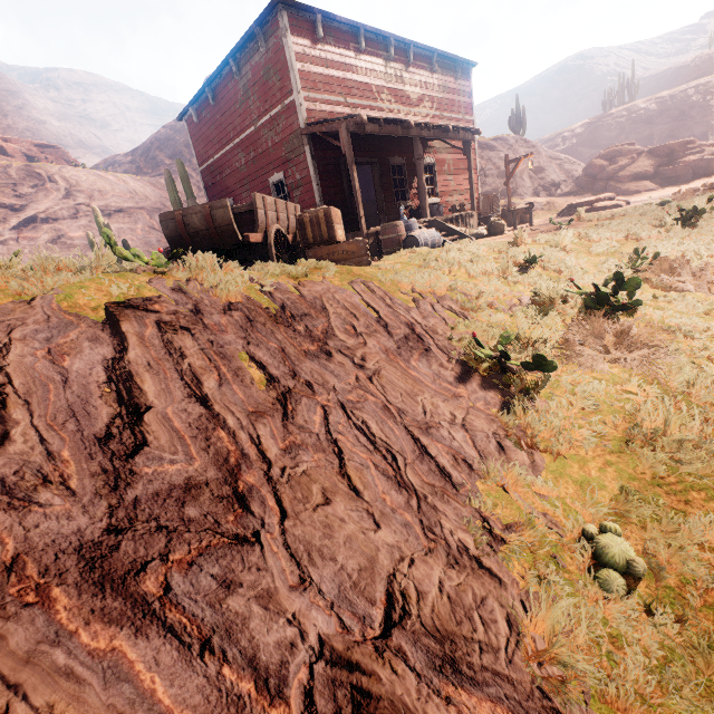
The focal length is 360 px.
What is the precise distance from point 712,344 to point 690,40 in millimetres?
113332

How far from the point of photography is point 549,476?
117 inches

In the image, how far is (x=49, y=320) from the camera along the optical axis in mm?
1902

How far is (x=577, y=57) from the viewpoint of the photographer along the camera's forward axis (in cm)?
7594

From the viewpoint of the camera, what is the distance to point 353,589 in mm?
1746

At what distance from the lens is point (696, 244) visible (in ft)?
23.1

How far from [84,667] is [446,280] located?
5.32 m

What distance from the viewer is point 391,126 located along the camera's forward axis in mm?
10156

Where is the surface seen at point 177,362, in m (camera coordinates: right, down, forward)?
(-1.10, 0.03, 2.20)

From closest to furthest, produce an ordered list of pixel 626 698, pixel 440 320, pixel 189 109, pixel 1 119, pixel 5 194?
pixel 626 698, pixel 440 320, pixel 189 109, pixel 5 194, pixel 1 119

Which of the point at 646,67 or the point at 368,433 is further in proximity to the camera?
the point at 646,67

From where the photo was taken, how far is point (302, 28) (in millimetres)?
10258

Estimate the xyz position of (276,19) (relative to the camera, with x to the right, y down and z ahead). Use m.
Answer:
(-2.26, -9.45, 9.99)

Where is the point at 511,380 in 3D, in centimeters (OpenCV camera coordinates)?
(172, 27, 397)

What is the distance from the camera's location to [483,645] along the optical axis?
6.09 feet

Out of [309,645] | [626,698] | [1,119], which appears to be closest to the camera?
[309,645]

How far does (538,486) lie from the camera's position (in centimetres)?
283

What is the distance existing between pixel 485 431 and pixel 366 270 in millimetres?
3051

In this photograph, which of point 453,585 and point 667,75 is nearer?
point 453,585

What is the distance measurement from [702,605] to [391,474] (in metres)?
1.99

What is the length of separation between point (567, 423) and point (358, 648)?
9.31 ft

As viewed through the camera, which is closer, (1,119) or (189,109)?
(189,109)

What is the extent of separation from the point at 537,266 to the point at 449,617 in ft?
21.4
